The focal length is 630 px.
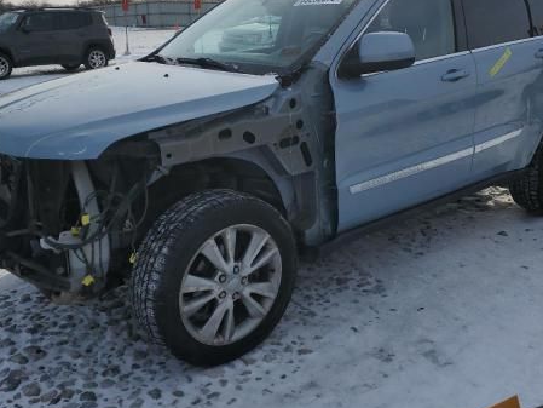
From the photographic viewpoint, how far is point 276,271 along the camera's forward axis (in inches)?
120

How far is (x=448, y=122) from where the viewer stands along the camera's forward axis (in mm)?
3739

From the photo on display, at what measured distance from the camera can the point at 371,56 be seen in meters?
3.14

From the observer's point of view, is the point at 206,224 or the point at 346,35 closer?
the point at 206,224

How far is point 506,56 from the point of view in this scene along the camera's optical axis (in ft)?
13.3

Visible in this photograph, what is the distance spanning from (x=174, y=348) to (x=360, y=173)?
1.33 metres

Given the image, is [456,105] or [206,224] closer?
[206,224]

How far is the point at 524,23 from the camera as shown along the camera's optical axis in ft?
14.1

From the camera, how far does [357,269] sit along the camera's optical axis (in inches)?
158

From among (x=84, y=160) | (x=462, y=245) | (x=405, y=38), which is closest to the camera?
(x=84, y=160)

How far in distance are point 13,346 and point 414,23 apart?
282 centimetres

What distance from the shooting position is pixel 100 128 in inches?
102

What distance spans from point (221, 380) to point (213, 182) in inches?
37.6

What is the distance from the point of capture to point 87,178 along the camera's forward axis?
273cm

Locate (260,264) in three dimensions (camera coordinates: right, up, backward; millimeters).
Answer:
(-52, -285, -2982)

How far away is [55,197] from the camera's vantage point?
2.72m

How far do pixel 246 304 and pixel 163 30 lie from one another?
41660mm

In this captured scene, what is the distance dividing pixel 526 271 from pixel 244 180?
197cm

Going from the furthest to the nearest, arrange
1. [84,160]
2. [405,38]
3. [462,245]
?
[462,245] → [405,38] → [84,160]

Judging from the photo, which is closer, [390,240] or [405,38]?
[405,38]

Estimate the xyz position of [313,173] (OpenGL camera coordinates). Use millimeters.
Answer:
(218, 156, -3224)

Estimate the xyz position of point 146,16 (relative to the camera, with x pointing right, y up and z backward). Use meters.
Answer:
(-11.11, 16.70, -54.88)

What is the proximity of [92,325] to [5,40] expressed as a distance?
1365cm
